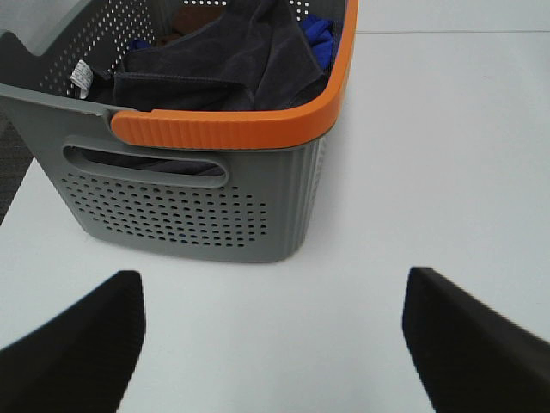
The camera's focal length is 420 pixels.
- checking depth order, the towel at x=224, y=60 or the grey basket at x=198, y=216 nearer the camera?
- the grey basket
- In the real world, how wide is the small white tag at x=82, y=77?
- 23mm
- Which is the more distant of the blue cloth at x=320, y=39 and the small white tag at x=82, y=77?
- the blue cloth
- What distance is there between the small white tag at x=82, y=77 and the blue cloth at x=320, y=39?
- 272mm
